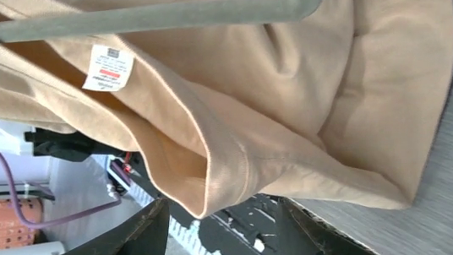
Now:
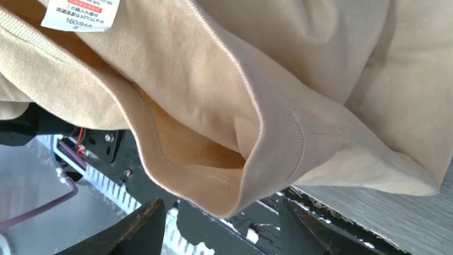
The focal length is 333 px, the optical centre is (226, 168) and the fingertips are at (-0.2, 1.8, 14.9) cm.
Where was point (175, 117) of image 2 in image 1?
[179, 143]
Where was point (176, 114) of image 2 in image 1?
[179, 141]
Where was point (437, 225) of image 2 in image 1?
[412, 236]
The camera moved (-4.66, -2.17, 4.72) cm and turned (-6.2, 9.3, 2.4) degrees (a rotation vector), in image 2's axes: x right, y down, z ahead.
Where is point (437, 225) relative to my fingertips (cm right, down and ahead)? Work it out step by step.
Same point in image 1: (412, 236)
Lens distortion: small
With the camera's turn undone = (412, 236) rotated by (6.2, -9.3, -2.4) degrees = (346, 190)
Parallax in x = 346 - 437 = -91 px
Pixels from centre = 346 - 226 = 120 px
Depth = (focal length · move right - pixels from centre · move ahead) / parallax = (333 · (-4.66) - 120 · 4.72) / (-91) = (-1551.78 - 566.4) / (-91) = -2118.18 / (-91) = 23.3 cm
Right of the camera ≈ 15.0 cm
Down from the camera ≈ 4.0 cm
From the fingertips = (right, down, depth) - fingertips = (15.0, 4.0, 23.3) - (-0.2, 1.8, 14.9) = (15.2, 2.2, 8.4) cm
Between the fingers? no
